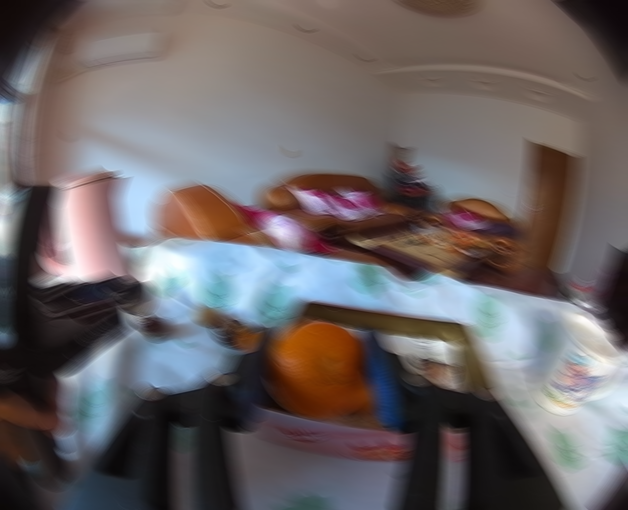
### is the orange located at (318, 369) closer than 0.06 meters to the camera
no

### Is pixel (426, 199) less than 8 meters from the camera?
yes

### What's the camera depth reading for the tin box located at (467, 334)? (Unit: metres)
approximately 0.23 meters

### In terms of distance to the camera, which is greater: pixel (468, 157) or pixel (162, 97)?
pixel (468, 157)

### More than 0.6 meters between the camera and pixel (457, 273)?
yes

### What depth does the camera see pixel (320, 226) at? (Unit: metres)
approximately 2.10 meters

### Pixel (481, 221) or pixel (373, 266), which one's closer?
pixel (373, 266)

